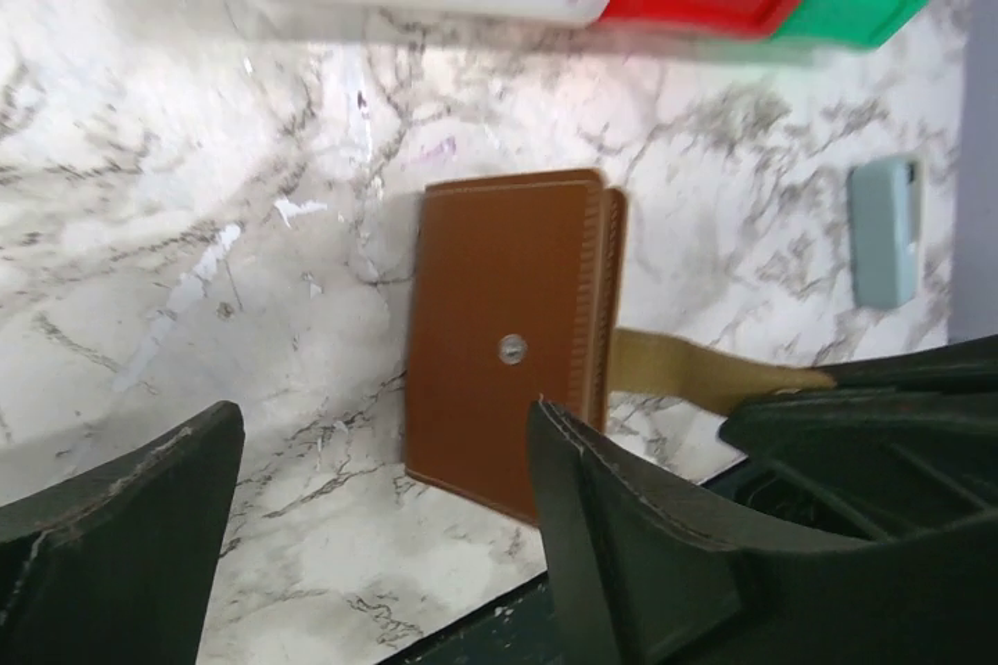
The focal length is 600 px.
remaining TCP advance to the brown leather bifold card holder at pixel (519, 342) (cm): 3.6
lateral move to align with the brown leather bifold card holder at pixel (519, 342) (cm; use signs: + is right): +3.9
